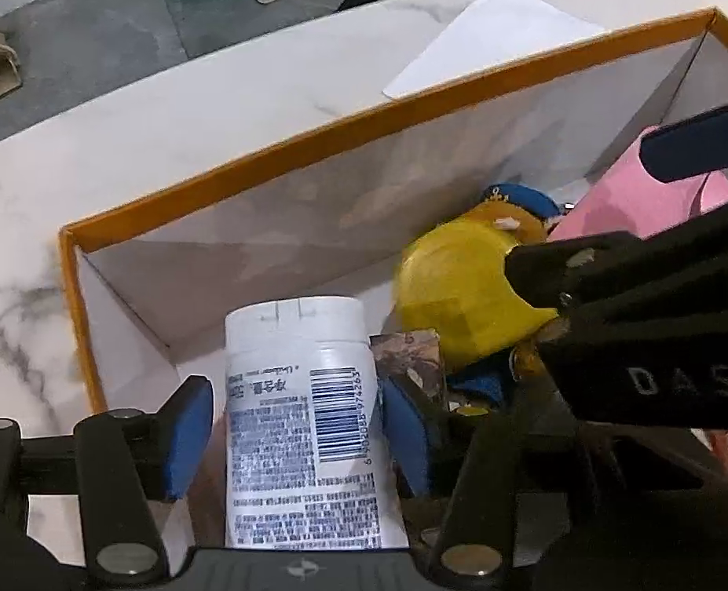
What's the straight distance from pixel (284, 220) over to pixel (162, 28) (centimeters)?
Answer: Looks like 129.4 cm.
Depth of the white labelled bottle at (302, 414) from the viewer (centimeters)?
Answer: I'd estimate 14.3 cm.
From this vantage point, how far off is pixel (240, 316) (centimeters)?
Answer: It's 15.2 cm away.
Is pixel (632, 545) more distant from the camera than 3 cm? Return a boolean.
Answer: true
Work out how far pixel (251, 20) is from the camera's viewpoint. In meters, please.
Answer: The camera is 1.246 m from pixel (251, 20).
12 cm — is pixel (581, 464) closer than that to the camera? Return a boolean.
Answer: true
